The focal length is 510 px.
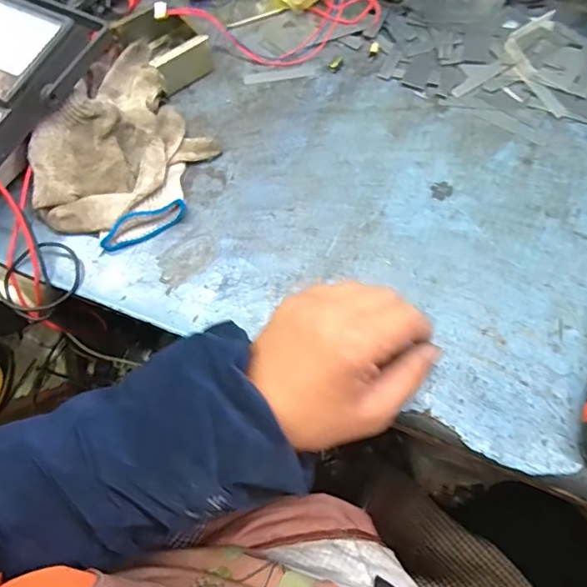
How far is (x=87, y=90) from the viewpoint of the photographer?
1.444 feet

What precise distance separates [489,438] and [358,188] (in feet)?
0.702

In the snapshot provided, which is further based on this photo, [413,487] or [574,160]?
[413,487]

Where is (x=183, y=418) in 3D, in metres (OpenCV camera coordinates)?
(-0.066, 0.074, 0.313)

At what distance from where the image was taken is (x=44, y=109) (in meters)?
0.396

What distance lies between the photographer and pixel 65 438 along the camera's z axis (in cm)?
32.5

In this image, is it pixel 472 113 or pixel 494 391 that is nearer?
pixel 494 391

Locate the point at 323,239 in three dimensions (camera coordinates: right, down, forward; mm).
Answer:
(24, -44, 411)

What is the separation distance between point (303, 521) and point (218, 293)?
8.52 inches

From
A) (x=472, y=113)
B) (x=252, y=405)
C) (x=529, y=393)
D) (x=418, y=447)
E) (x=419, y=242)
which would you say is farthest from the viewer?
(x=418, y=447)

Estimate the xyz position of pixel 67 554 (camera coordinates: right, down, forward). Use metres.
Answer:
(-0.138, 0.159, 0.324)

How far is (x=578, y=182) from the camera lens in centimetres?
42.5

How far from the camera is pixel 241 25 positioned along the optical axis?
0.500 meters

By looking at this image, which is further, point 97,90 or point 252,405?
point 97,90

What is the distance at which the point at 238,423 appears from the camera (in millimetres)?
308

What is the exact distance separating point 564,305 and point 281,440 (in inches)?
9.39

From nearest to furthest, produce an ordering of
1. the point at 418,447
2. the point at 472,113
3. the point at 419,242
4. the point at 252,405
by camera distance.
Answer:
1. the point at 252,405
2. the point at 419,242
3. the point at 472,113
4. the point at 418,447

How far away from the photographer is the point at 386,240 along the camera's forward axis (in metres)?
0.410

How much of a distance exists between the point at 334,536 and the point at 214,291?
23.9cm

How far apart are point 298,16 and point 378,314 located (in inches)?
13.73

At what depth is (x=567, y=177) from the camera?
0.427m

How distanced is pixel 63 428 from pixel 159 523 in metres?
0.085

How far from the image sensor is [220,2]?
0.510 m
